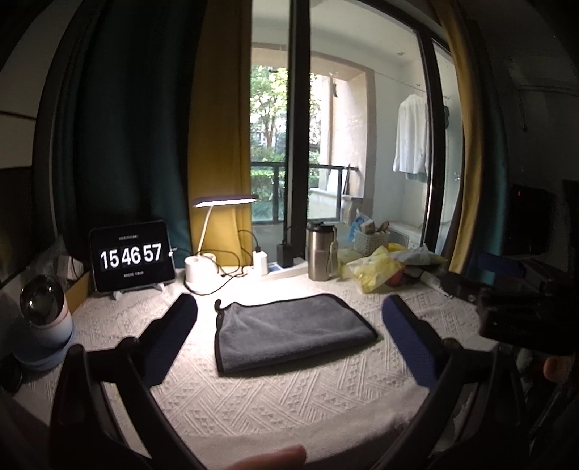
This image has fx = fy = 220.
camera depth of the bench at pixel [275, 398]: 259 mm
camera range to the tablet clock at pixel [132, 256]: 501 mm
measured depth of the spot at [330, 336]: 370 mm
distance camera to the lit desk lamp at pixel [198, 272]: 561 mm
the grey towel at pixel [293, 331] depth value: 401 mm
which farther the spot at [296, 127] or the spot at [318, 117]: The spot at [318, 117]
